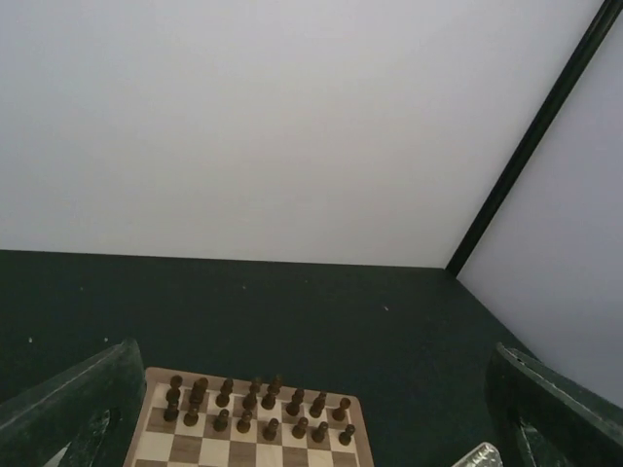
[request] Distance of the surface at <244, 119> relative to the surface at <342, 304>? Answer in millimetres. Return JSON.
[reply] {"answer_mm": 392}
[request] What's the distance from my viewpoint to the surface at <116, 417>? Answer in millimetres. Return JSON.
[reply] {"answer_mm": 84}
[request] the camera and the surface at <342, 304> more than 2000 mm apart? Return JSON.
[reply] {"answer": false}
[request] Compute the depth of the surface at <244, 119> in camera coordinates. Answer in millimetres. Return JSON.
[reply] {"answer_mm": 643}
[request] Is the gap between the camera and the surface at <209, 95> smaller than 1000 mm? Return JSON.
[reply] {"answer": true}
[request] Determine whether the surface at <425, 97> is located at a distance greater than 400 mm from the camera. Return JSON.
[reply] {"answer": true}
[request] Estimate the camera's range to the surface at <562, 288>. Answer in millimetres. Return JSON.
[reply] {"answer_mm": 826}
